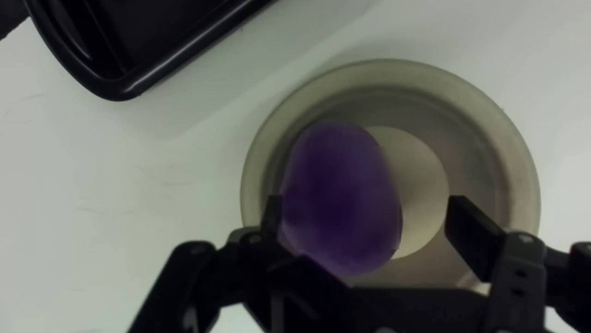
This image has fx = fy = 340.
camera to the cream bowl at column 418, row 185 distance pls
(A) 21.1 cm (B) 6.0 cm (C) 11.2 cm
-> (A)
Estimate the camera's range to the point at column 457, row 175.
(A) 9.3 cm (B) 20.0 cm (C) 4.3 cm
-> (B)
How much distance separates the camera from the point at column 20, row 165?
(A) 13.8 cm (B) 3.4 cm (C) 6.8 cm (D) 27.9 cm
-> (D)
Could you estimate how far the point at column 553, row 193 is from the camera?
(A) 20.0 cm (B) 9.3 cm
-> (A)
Looking at this photo, what's the depth of the point at column 284, row 117?
(A) 36.0 cm (B) 18.7 cm
-> (B)
